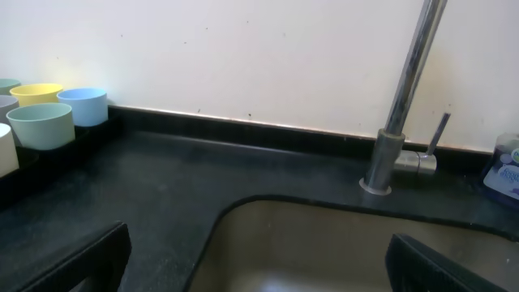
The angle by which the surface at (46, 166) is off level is 90 degrees.
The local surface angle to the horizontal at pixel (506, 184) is 88 degrees.
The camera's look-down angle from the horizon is 28 degrees.
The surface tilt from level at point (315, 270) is 2 degrees.
